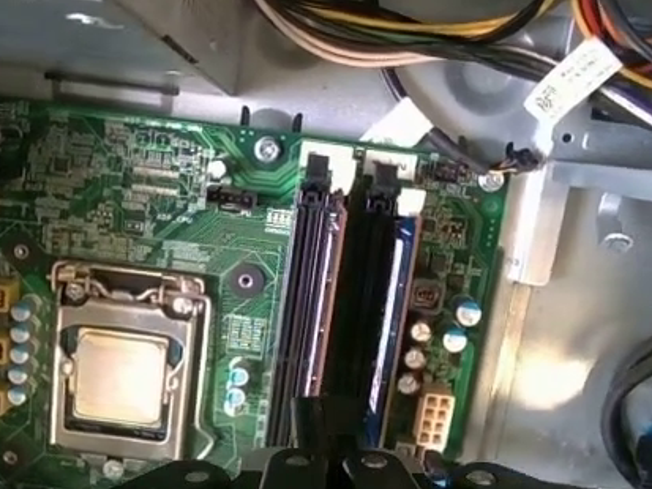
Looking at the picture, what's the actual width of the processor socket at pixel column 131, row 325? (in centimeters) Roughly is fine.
approx. 5 cm

